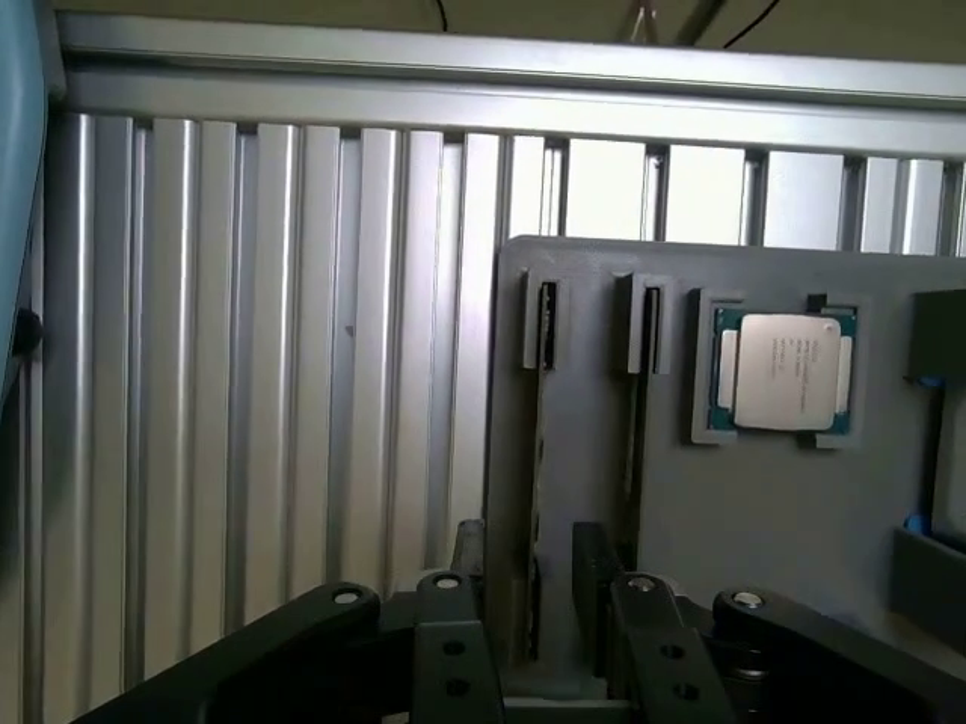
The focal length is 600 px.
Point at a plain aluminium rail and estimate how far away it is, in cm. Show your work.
Position in the image: (209, 44)
Edge pixels: (511, 81), (513, 39)
Span in the image = √((513 − 511)² + (81 − 39)²) = 42 px
Physical span ≈ 1.6 cm
Depth = focal length × physical span ÷ span in the image = 600 × 1.6 ÷ 42 = 22.9 cm
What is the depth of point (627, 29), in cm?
104.2
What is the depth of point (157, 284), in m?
0.233
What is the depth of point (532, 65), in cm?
22.9
